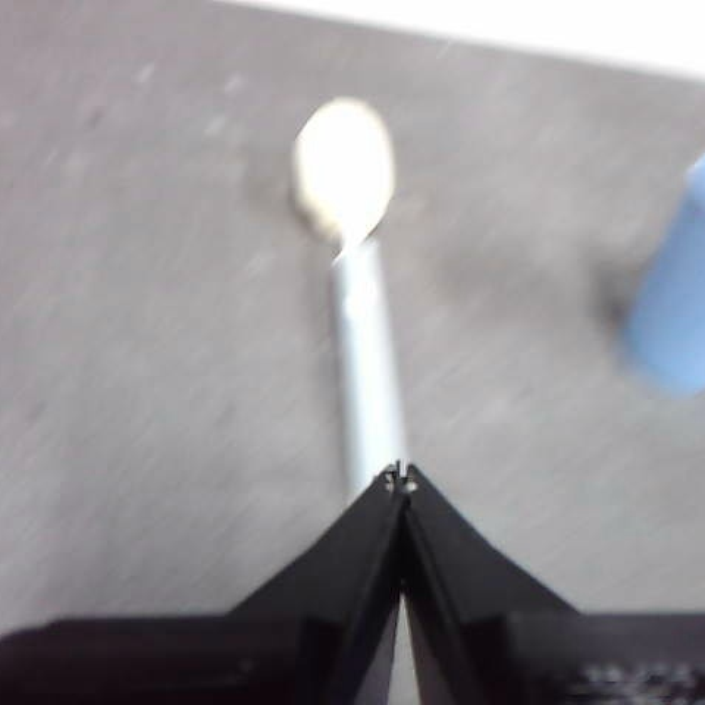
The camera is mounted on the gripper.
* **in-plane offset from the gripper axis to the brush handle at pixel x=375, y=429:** 11 millimetres to the left, then 66 millimetres down.
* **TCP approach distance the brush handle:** 154 millimetres.
